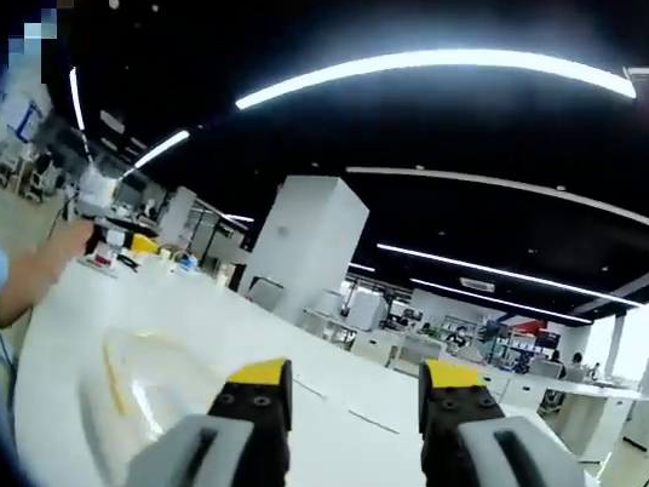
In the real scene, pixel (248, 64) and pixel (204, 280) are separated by 7.3 ft, point to point.
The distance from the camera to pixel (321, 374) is 2.1 ft.
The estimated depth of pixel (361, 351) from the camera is 7.8 ft.
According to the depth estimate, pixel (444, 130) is 6.9 ft from the camera.
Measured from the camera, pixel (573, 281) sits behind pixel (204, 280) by 4.5 ft.
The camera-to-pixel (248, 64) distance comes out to 7.1 ft.
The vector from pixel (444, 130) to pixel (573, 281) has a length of 12.8 ft.
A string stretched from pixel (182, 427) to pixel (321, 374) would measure 2.2 ft.
